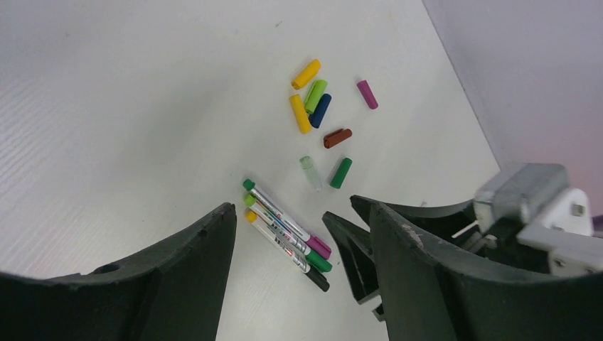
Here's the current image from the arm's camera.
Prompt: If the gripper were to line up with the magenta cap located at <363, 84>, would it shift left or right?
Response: right

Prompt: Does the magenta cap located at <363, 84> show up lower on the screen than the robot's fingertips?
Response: no

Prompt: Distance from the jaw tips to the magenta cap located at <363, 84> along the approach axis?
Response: 24.9 cm

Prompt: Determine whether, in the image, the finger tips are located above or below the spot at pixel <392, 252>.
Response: above

